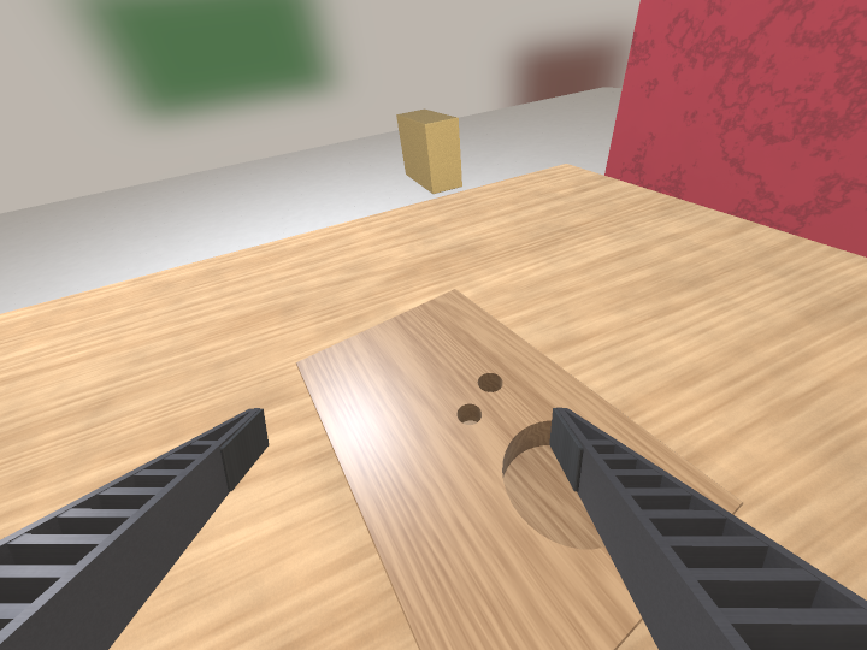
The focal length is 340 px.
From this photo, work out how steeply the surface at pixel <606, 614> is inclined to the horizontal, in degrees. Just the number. 0
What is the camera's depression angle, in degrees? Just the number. 40
